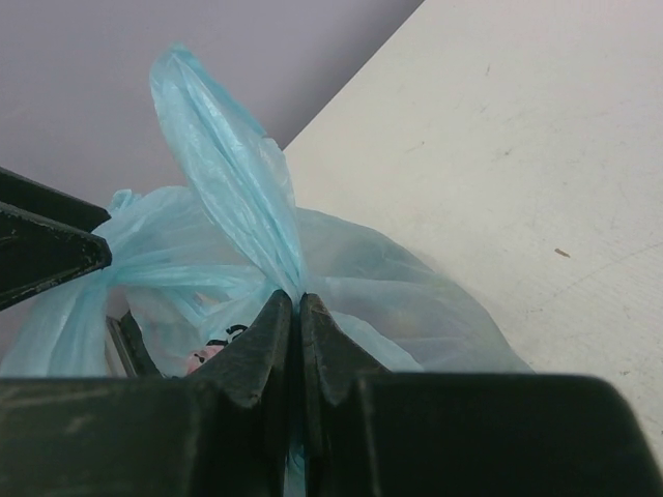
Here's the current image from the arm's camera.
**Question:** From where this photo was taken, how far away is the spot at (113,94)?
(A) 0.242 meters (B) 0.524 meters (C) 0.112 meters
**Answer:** (B)

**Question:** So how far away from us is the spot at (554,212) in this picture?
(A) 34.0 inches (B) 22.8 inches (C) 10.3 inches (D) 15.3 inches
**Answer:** (D)

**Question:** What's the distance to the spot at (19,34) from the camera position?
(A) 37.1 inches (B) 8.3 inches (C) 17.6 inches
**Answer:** (C)

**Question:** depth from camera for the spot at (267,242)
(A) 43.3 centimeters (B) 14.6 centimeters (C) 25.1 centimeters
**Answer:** (B)

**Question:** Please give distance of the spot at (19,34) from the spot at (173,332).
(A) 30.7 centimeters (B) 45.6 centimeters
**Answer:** (B)

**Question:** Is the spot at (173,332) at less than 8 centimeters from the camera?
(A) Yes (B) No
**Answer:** (B)

